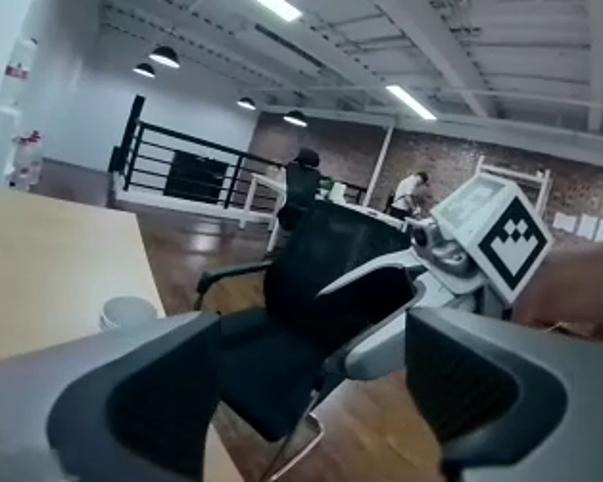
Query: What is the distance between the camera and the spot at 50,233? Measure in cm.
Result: 55.4
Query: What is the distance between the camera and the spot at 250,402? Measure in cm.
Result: 78.4
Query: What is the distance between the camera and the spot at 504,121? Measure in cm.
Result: 329.8
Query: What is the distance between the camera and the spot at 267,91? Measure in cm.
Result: 445.3
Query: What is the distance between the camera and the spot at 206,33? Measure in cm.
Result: 366.8
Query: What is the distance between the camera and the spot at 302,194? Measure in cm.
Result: 298.4
